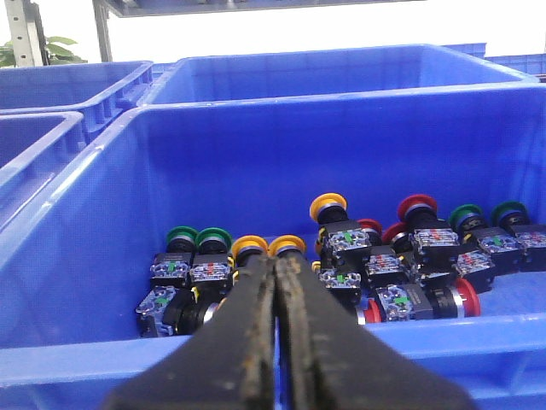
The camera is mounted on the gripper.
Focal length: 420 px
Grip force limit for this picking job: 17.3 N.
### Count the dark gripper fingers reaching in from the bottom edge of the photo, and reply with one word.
Two

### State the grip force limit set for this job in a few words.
17.3 N

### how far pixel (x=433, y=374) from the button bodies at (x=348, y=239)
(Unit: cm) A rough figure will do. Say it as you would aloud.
Thirty-one centimetres

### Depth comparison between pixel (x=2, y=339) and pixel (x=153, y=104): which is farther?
Pixel (x=153, y=104)

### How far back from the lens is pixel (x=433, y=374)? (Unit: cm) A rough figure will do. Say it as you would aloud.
Six centimetres

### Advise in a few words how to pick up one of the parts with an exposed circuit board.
Grip the black body gently, avoiding the circuit board.

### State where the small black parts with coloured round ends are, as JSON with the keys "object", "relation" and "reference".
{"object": "small black parts with coloured round ends", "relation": "in", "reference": "blue bin"}

